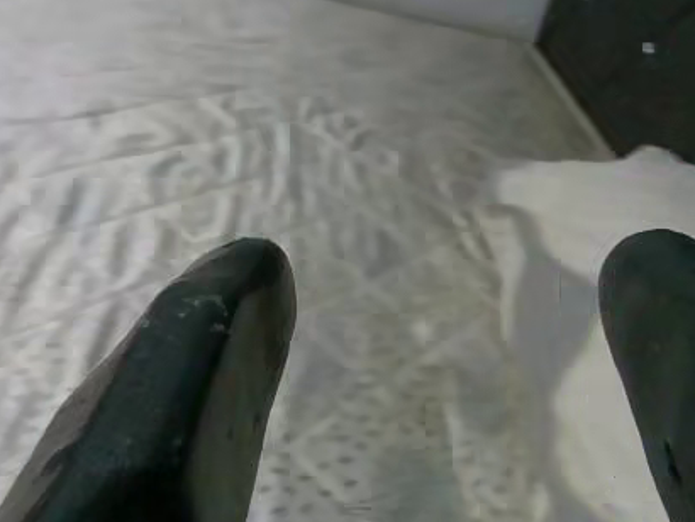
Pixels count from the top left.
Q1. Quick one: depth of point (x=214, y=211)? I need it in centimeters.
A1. 71.3

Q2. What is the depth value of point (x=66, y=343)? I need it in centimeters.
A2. 54.0

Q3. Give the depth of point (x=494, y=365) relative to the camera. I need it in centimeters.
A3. 63.0

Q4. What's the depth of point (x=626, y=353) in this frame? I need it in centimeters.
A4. 9.6

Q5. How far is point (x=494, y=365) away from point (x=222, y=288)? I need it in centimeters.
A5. 57.8

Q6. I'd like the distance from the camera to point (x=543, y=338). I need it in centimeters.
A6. 55.6

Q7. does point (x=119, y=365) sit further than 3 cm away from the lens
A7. yep

